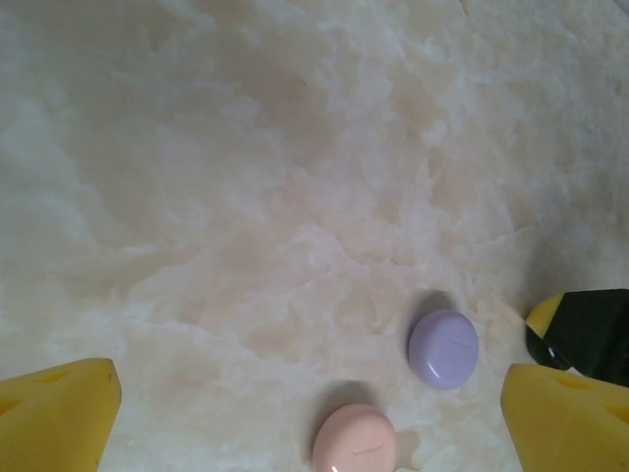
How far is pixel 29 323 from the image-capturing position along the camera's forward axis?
0.497 feet

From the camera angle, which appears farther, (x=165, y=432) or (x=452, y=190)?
(x=452, y=190)

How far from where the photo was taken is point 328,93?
0.724 ft

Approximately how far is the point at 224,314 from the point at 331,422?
8.2 centimetres

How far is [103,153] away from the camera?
6.53 inches

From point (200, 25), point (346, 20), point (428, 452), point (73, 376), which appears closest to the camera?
point (73, 376)

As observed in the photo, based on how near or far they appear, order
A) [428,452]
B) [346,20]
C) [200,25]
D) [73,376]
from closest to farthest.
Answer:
[73,376] → [200,25] → [346,20] → [428,452]

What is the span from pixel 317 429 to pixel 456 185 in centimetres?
18.1

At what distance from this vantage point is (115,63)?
0.169m

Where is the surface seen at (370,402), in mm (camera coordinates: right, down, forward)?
(37, 96, 227)

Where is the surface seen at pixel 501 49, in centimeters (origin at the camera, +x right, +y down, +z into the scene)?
(15.0, -14.7, 29.6)

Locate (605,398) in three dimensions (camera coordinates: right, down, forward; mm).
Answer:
(57, 30, 73)

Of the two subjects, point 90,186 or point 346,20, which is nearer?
point 90,186

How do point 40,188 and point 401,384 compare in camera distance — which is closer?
point 40,188

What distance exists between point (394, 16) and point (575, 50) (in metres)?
0.213

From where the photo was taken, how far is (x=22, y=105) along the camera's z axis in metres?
0.153

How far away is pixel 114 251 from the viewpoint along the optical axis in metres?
0.167

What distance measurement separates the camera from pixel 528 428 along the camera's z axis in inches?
3.38

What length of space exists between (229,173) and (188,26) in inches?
2.86

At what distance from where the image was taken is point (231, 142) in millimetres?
193

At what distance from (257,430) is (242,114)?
0.524ft

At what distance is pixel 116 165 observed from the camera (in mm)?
168

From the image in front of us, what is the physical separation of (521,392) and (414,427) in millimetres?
177
